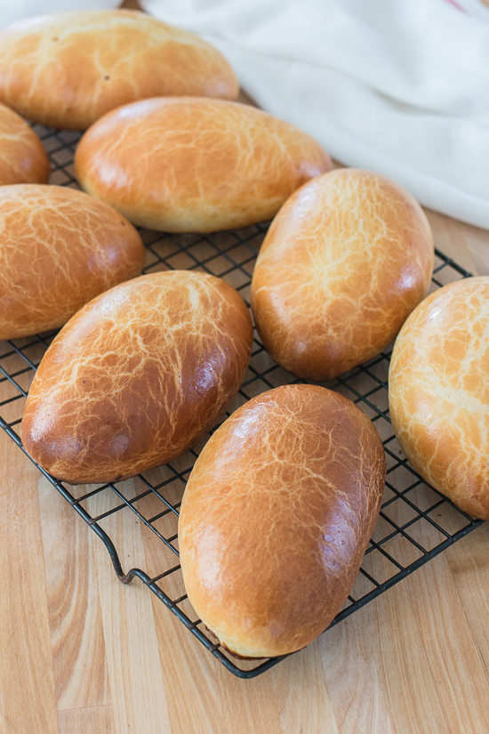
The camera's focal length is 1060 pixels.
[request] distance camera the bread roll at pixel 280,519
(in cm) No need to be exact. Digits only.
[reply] 43
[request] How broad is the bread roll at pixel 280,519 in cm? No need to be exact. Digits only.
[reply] 8
